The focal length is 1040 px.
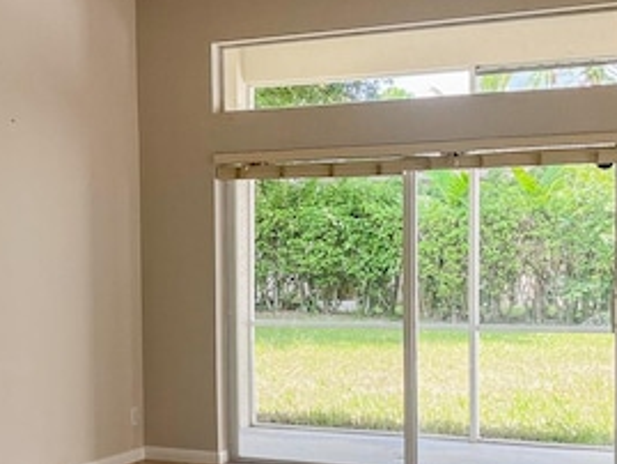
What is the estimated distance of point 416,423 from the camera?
632 cm

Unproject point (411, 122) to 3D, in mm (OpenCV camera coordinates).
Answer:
(609, -643, 6216)

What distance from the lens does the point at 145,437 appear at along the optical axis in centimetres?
692

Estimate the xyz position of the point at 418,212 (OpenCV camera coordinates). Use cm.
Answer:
(67, -11, 634)

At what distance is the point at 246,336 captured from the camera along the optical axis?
6.79m

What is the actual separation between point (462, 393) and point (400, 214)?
3.77 ft

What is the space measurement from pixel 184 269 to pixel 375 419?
157 centimetres

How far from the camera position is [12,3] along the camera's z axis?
580 cm

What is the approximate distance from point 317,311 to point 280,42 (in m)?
1.72

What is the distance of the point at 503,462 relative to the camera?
6225 mm

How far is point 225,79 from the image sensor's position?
22.3 ft

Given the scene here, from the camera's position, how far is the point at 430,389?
633cm

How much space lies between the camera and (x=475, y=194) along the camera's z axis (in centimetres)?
621

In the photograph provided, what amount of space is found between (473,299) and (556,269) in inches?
20.6

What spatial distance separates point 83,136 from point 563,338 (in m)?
3.11

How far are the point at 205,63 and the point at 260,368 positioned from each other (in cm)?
201

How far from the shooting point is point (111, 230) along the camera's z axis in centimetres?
663

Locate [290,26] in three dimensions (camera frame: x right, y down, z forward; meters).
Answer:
(-0.12, -1.27, 6.51)
